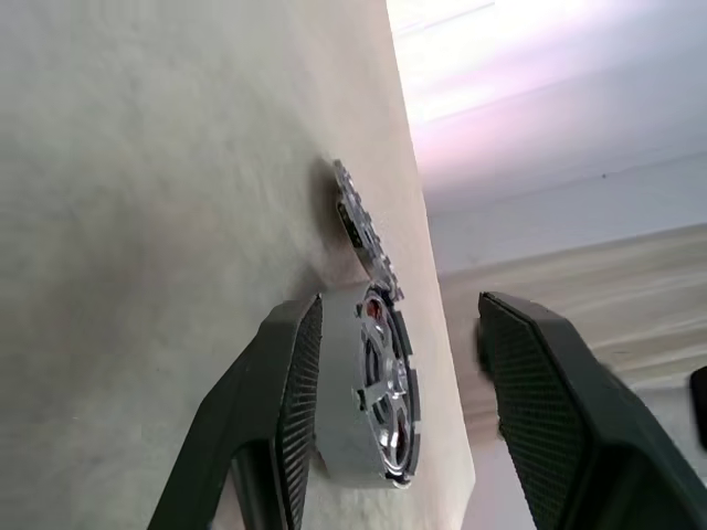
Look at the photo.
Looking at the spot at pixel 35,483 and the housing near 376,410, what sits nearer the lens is the spot at pixel 35,483.
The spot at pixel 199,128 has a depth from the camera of 14.0 centimetres.
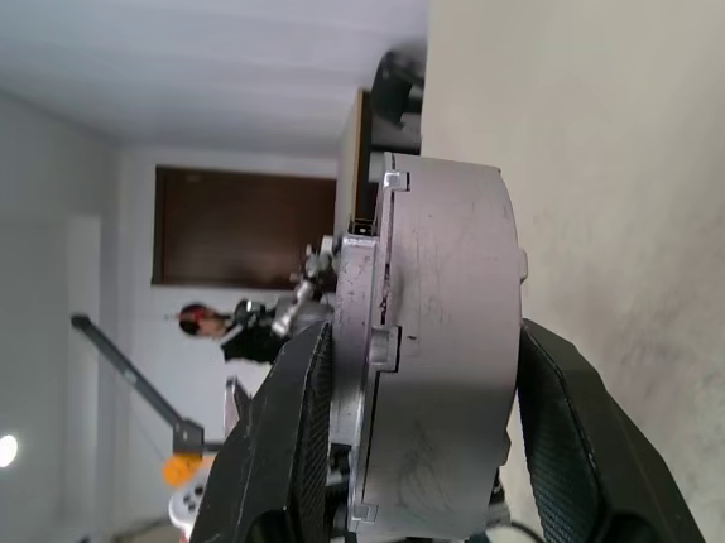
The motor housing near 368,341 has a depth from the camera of 9.0 centimetres.
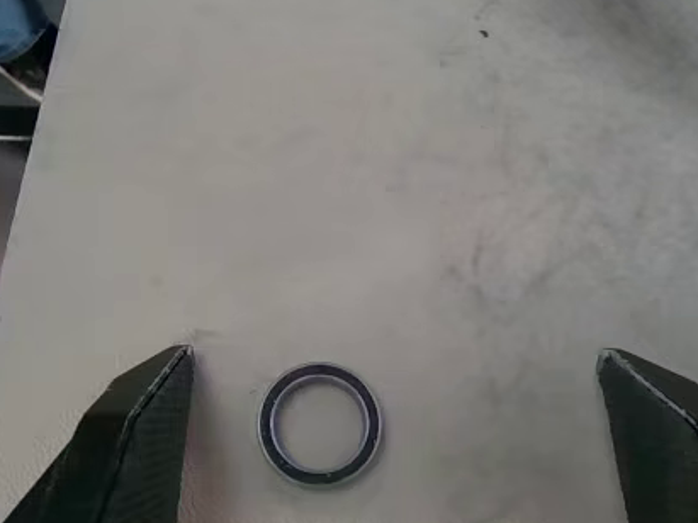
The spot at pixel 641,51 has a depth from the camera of 13.7 centimetres.
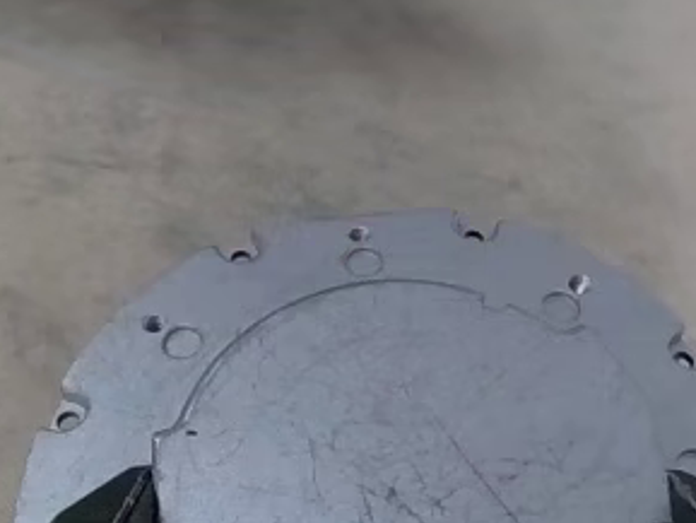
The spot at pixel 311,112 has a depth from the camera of 21.5 centimetres.
